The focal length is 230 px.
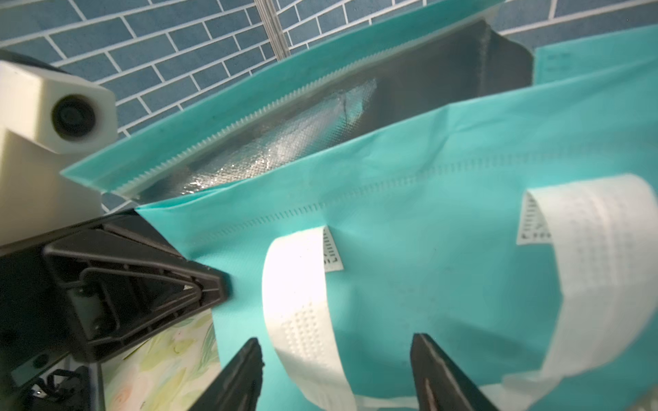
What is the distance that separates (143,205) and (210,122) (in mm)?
47

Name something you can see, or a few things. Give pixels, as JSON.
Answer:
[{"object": "white strap handle", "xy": [295, 320]}]

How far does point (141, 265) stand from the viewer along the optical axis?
0.114m

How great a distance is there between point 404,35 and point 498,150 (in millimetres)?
72

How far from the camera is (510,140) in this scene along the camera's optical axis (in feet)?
0.238

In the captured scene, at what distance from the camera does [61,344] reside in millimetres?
113

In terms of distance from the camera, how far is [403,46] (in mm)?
114

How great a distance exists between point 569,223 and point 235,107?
12.0cm

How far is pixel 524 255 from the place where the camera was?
0.295ft

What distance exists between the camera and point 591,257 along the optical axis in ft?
0.228

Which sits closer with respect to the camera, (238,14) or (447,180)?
(447,180)

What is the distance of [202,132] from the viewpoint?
0.093 metres

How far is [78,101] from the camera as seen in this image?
108 mm

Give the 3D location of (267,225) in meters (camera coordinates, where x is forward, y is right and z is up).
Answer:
(0.103, -0.029, -0.005)

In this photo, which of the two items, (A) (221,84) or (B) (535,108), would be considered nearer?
(B) (535,108)

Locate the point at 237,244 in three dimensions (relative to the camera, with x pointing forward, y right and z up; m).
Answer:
(0.111, -0.045, -0.014)

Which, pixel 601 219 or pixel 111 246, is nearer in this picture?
pixel 601 219
